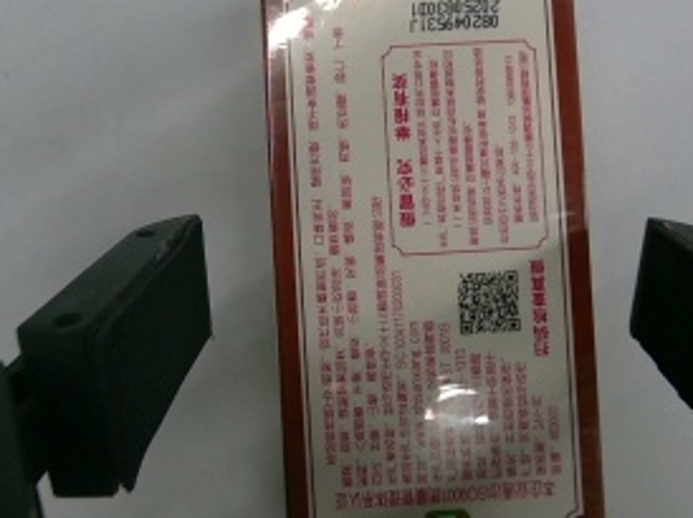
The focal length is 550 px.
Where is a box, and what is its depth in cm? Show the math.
Location: (433, 301)
Edge pixels: (273, 248), (584, 230)
Size in pixels = √((584 − 273)² + (248 − 230)²) = 312 px
True size ≈ 6.0 cm
Depth = focal length × true size ÷ size in pixels = 550 × 6.0 ÷ 312 = 10.6 cm
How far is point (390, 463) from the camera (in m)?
0.106
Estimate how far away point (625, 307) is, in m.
0.132
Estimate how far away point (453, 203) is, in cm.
10.6
